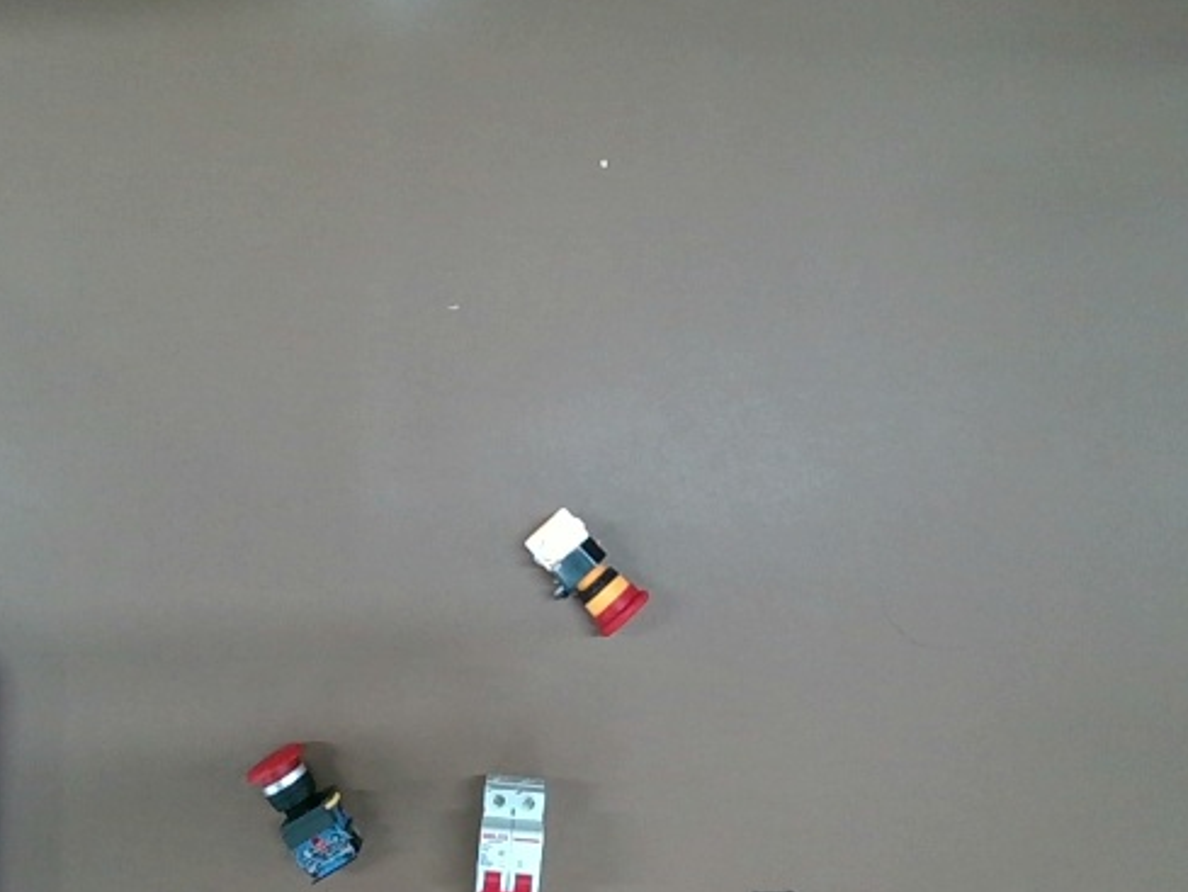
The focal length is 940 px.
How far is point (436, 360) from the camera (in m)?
0.580
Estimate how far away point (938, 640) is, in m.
0.591
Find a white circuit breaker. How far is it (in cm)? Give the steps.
Position in the image: (516, 798)
Edge pixels: (480, 845), (543, 850)
Size in pixels = sqrt((543 - 480)^2 + (850 - 845)^2) = 63 px
Actual size ≈ 3.5 cm
Depth = focal length * actual size / size in pixels = 940 * 3.5 / 63 = 52.2 cm
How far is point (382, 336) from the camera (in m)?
0.579
